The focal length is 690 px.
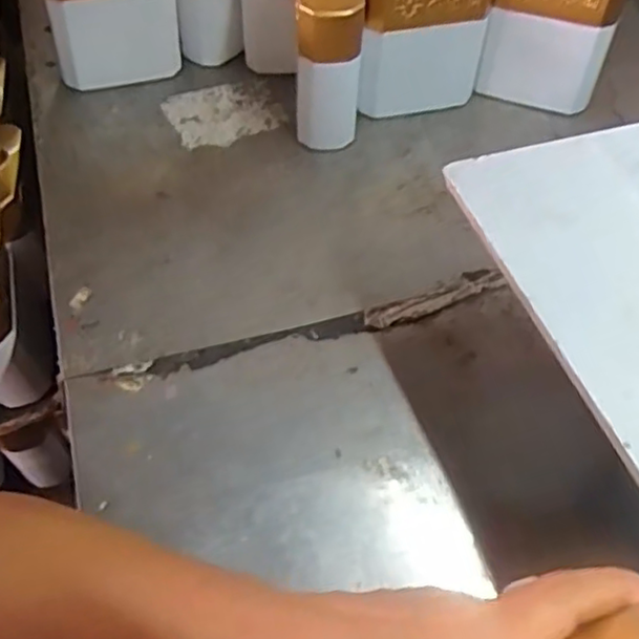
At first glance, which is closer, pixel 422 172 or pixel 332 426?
pixel 332 426

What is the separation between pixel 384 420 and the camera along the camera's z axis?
1.471ft

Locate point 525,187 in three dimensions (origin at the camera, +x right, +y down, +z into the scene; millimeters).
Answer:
(121, -78, 403)

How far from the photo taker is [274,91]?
649 millimetres

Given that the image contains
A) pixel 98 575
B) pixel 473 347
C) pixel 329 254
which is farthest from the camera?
pixel 329 254

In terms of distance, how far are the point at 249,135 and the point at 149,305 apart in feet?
0.675

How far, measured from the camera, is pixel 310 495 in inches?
16.43

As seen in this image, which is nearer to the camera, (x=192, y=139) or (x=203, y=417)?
(x=203, y=417)

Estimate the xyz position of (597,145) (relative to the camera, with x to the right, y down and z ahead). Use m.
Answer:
(0.170, -0.108, 0.419)

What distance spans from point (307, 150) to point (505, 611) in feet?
1.475

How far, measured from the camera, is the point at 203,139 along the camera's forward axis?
618 mm

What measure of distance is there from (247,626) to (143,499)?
0.176 m

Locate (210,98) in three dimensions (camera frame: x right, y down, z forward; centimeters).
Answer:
(-10.6, -21.5, 65.1)

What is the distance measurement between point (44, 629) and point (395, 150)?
0.465 metres

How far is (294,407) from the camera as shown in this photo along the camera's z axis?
1.480 ft

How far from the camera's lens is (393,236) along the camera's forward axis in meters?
0.550

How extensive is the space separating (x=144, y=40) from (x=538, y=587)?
57.8cm

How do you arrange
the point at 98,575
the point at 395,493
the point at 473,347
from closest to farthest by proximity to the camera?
the point at 98,575 < the point at 395,493 < the point at 473,347

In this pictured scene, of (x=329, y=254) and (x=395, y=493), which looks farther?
(x=329, y=254)

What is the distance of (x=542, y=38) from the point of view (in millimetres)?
573

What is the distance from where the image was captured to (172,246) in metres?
0.539

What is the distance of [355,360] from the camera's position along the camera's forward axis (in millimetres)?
478

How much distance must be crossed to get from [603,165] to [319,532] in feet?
0.899
